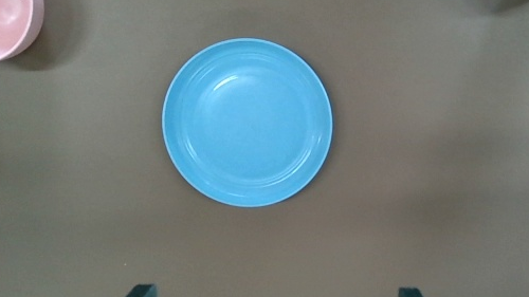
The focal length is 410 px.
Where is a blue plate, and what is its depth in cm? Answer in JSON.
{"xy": [248, 110], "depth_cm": 49.7}
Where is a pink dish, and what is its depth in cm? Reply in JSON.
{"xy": [5, 12], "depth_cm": 46.4}
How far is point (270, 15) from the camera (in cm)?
48.1
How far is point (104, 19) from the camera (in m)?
0.480
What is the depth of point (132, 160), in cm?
51.1
